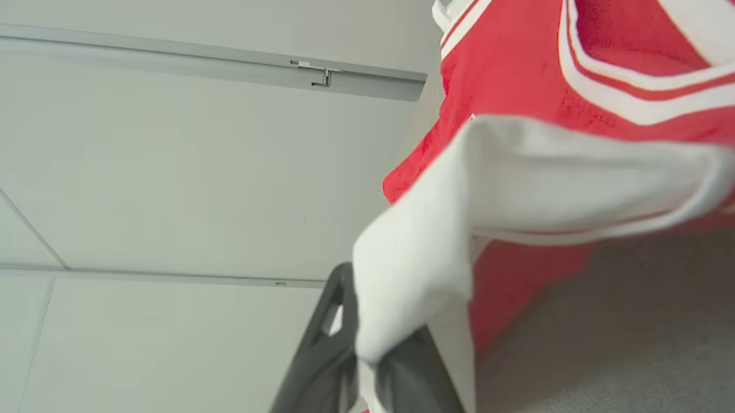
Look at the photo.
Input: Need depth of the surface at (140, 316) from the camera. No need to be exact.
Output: Close to 1192 mm.
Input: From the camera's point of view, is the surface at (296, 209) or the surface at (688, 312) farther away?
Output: The surface at (296, 209), I'd say.
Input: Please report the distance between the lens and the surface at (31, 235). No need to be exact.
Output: The surface at (31, 235) sits about 1024 mm away.
